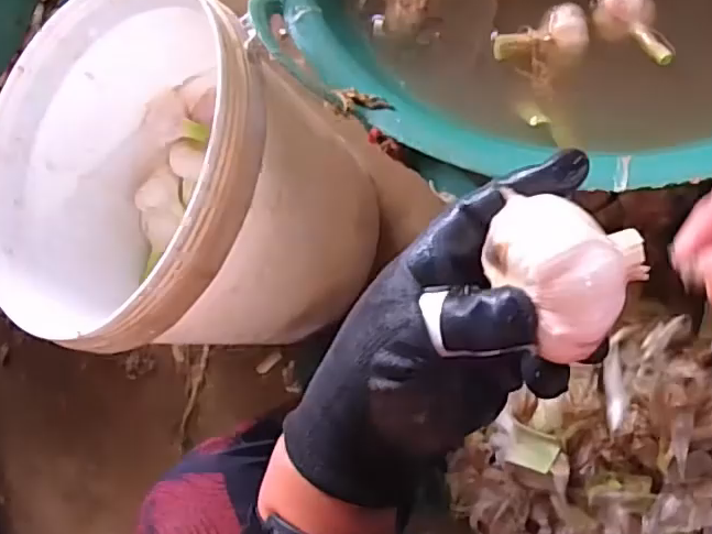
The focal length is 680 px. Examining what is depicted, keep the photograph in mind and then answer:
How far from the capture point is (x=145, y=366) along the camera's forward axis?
2.986 feet

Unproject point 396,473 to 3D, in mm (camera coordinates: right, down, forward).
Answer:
(14, 87, 281)

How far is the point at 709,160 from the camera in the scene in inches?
13.57

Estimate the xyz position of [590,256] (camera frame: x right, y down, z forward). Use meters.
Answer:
(0.081, -0.004, 0.225)

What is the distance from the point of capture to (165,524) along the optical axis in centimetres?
34.5

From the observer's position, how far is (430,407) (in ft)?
0.894

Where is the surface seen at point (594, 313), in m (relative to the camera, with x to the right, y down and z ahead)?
(0.084, 0.017, 0.229)

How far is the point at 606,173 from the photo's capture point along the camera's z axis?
362mm

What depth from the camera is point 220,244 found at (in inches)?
19.29

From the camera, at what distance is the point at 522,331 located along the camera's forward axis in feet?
0.784

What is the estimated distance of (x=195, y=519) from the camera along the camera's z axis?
1.132 ft

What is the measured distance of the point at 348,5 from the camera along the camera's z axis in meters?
0.504
